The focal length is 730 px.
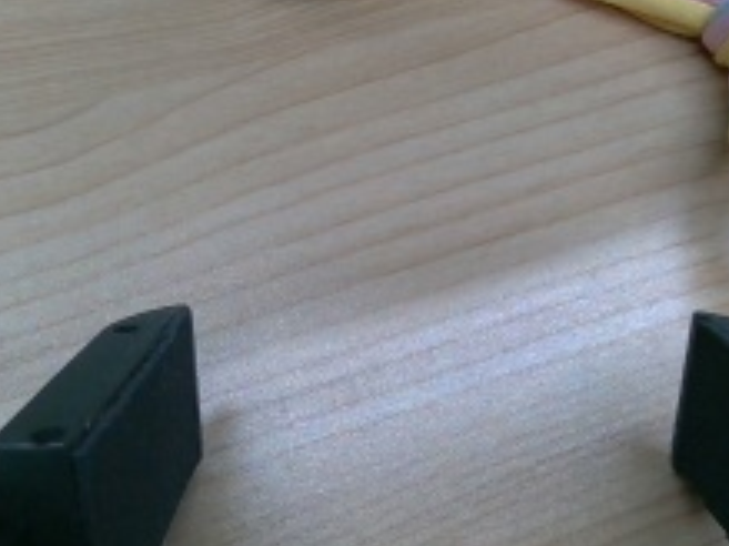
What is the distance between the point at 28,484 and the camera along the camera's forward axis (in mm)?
61

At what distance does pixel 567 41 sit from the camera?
0.15 m

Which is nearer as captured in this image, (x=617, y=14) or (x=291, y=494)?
(x=291, y=494)

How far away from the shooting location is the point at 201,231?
12.4 centimetres

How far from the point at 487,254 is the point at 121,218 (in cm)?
6.3

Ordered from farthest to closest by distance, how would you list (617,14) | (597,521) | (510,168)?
(617,14), (510,168), (597,521)

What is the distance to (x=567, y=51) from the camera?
149 mm

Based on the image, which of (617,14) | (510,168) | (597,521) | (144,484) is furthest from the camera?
(617,14)

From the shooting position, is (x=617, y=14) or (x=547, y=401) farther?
(x=617, y=14)

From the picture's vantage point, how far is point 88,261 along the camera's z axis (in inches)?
4.78

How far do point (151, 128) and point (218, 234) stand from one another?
0.03 m

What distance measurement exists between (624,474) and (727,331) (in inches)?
1.16

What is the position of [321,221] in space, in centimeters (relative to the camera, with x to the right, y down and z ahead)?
(-0.7, -0.9, 12.6)

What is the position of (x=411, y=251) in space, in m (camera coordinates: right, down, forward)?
(0.008, -0.003, 0.122)

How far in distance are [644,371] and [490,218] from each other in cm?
3.6

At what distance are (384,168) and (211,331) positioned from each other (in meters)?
0.04

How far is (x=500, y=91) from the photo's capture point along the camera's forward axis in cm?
14.3

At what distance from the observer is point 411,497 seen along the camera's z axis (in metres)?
0.10

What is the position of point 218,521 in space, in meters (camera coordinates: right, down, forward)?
(-0.020, 0.034, 0.098)

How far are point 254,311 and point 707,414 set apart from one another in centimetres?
6.7

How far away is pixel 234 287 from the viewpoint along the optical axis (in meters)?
0.12

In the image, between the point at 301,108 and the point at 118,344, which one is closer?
the point at 118,344

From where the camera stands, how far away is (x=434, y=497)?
0.328 ft
